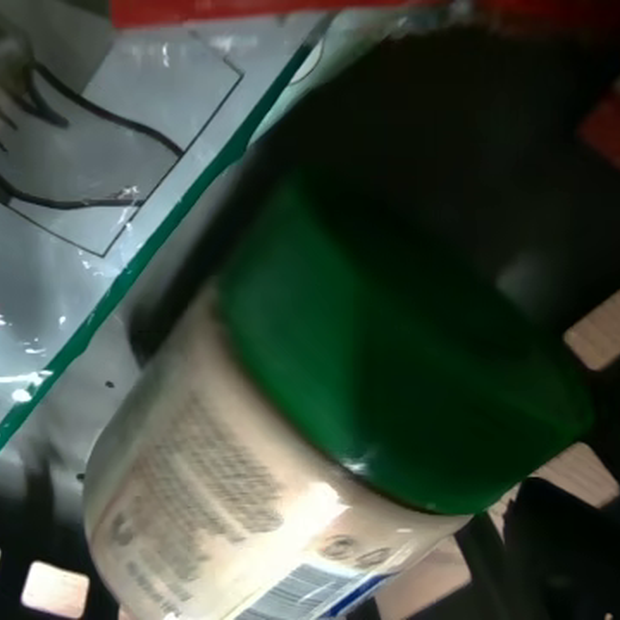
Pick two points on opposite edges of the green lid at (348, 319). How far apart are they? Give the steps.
Actual span ≈ 5.7 cm
Endpoints: (248, 235), (529, 471)
Span in the image = √((529 − 248)² + (471 − 235)²) = 367 px
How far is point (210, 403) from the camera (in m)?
0.09
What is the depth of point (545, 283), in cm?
12.8
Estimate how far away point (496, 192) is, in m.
0.12
